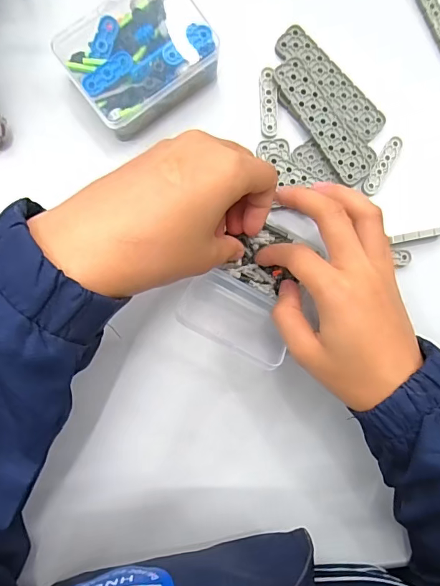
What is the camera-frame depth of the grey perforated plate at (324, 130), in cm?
31.7
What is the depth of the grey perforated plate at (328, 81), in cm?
31.8
